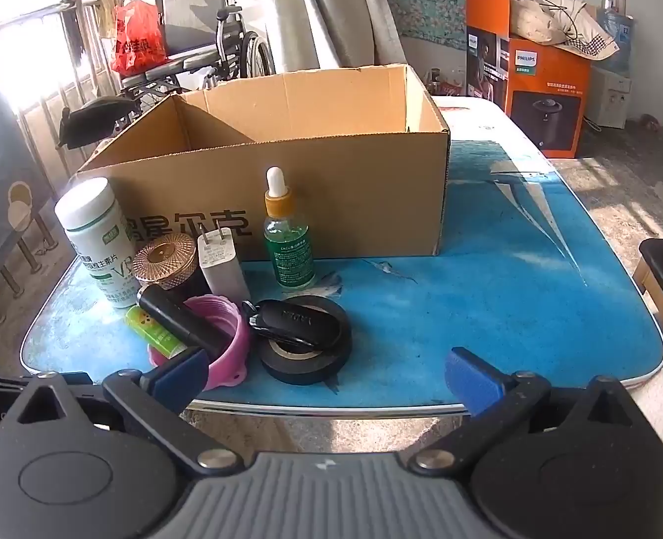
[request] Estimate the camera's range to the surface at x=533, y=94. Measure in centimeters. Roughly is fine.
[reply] 123 cm
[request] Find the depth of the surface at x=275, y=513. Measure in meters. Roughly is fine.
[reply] 0.04 m
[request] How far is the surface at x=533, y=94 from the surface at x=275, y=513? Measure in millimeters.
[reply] 1627 mm
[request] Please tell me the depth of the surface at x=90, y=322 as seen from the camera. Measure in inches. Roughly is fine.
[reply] 11 in
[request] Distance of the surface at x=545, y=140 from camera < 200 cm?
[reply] Yes
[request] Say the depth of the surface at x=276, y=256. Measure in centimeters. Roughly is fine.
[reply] 28 cm
